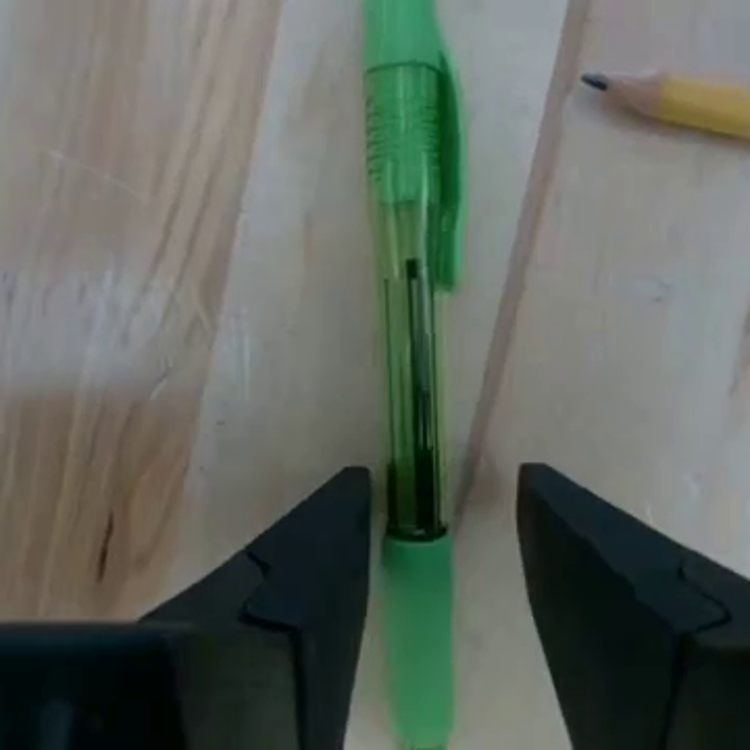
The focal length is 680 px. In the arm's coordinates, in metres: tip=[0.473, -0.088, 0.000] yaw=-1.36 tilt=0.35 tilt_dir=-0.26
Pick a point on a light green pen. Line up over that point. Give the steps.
Light green pen: pixel (413, 103)
Where the gripper would land: (450, 499)
Gap right in the image ~ -0.008 m
Gap up in the image ~ 0.060 m
Image right, in the arm's axes = (cos(yaw), sin(yaw)) = (cos(-1.36), sin(-1.36)) = (0.209, -0.978)
Image up, in the arm's axes = (-sin(yaw), cos(yaw)) = (0.978, 0.209)
Move = gap right * image right + gap up * image up = -0.008 * (0.209, -0.978) + 0.060 * (0.978, 0.209) = (0.057, 0.020) m
Target = tip + move = (0.473, -0.088) + (0.057, 0.020) = (0.530, -0.068) m
Length of the move = sqrt(0.057**2 + 0.020**2) = 0.060 m
Lined up before moving (within 0.02 m)? 0.060 >= 0.02, so no
